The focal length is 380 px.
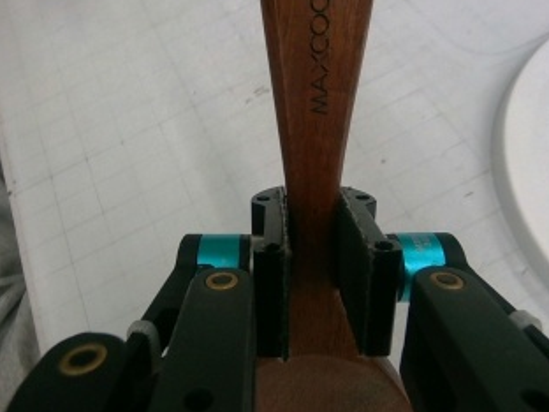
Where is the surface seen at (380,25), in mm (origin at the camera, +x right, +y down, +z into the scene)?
(66, -111, 235)

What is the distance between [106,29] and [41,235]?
15.3 cm

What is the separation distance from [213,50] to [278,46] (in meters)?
0.20

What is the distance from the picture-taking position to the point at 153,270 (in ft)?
0.64

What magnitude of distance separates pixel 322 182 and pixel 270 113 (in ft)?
0.49

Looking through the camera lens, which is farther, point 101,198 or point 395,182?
point 101,198

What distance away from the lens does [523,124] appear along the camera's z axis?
18.5cm

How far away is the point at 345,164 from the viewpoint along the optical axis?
203 mm

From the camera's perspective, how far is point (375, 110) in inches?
8.39

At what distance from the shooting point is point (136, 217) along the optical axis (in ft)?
0.68

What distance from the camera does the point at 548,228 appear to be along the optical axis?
0.541ft

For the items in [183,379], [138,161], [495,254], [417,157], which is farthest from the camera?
[138,161]

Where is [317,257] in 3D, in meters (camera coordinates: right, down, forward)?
(0.010, 0.012, 0.090)

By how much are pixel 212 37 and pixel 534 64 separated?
187 millimetres

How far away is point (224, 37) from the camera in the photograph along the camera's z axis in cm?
24.9

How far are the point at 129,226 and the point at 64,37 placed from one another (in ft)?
0.53

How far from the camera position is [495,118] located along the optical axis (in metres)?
0.20

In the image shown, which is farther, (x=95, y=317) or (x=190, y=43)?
(x=190, y=43)

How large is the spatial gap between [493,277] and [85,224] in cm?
20.9

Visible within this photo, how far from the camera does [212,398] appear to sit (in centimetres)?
4.3

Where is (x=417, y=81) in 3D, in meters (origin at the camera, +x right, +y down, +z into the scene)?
(0.081, -0.070, 0.216)

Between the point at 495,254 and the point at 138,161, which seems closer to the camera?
the point at 495,254

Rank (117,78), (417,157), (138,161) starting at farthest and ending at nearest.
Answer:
(117,78) > (138,161) > (417,157)
